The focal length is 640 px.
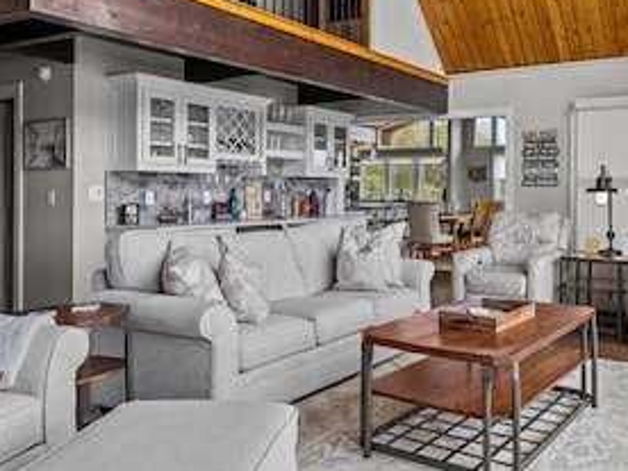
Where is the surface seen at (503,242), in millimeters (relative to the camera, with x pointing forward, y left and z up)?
(5434, -1686, -55)

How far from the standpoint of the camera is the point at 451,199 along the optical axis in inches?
469

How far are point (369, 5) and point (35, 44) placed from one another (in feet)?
8.39

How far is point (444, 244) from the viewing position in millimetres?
8756

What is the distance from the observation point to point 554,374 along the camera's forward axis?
2.85 metres

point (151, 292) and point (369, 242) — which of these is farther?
point (369, 242)

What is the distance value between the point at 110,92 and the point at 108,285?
5.92 feet

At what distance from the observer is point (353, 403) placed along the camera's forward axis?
11.4ft

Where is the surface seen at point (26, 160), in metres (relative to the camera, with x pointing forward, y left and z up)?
(5.09, 2.00, 0.56)

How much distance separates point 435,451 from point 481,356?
1.81 feet

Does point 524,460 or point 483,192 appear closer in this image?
point 524,460

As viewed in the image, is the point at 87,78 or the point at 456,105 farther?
the point at 456,105

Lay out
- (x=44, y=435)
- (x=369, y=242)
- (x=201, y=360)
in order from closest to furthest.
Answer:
(x=44, y=435) < (x=201, y=360) < (x=369, y=242)

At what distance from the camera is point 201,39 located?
3791 millimetres

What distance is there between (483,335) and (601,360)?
67.7 inches

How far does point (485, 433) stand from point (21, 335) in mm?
1678

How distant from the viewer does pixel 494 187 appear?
1168 cm

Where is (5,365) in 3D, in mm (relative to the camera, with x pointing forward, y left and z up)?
(2419, 996, -425)

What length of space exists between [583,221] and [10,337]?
5.13 meters

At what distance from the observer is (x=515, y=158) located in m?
6.46

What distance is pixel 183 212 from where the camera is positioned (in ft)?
18.1

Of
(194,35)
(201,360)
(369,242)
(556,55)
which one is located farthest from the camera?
(556,55)

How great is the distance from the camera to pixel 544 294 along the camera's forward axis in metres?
5.04
